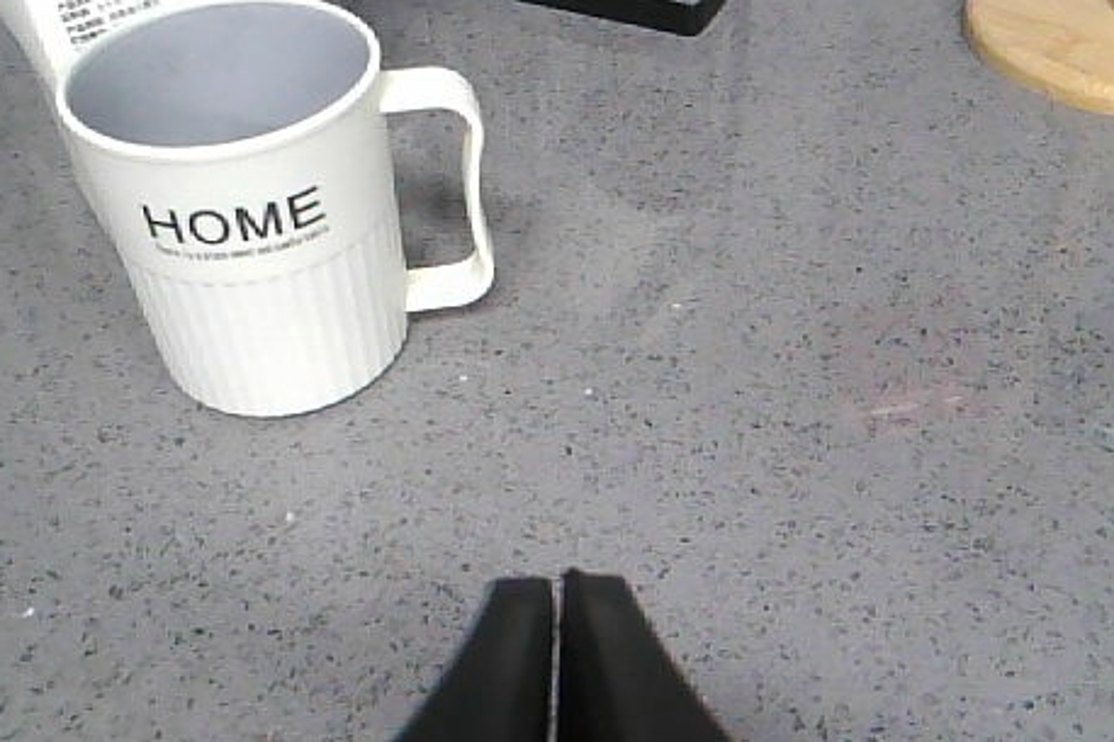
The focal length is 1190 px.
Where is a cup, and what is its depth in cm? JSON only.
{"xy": [227, 122], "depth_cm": 36.4}
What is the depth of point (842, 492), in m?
0.330
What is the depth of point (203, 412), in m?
0.359
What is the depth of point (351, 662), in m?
0.297
